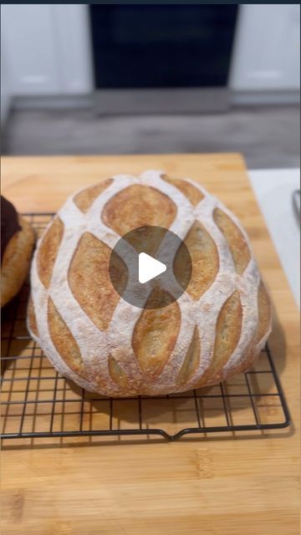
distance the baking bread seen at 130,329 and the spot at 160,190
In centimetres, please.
Approximately 16.5 cm.

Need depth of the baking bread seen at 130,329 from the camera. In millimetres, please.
About 660 mm.

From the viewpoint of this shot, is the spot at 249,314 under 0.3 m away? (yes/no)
no

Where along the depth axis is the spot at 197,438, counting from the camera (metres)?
Roughly 0.693 m.

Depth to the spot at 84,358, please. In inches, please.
The camera is 26.3 in from the spot at 84,358.

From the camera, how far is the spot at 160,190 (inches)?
Somewhere near 29.6 in.

